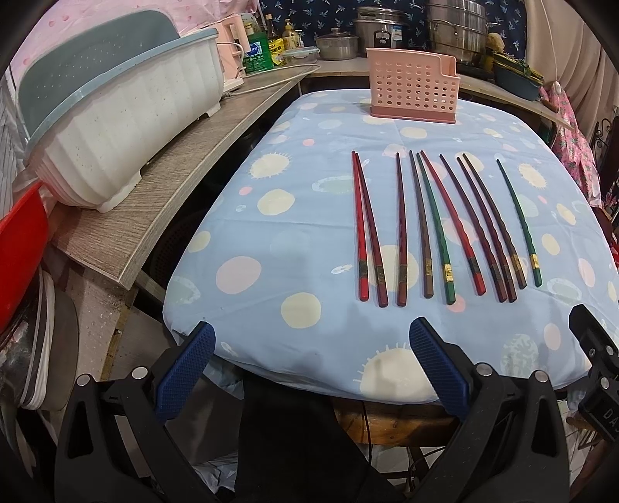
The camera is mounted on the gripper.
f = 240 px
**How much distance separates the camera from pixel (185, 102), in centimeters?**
Roughly 29.7 centimeters from the viewpoint.

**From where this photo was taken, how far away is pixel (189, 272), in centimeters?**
Somewhere near 24.6 centimeters.

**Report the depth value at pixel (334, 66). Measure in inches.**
It's roughly 25.9 inches from the lens.

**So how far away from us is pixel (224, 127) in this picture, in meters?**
I'd estimate 0.333 meters.

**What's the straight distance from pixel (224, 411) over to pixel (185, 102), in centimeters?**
Around 58.1 centimeters, point to point.

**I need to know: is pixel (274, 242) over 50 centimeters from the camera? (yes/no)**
No

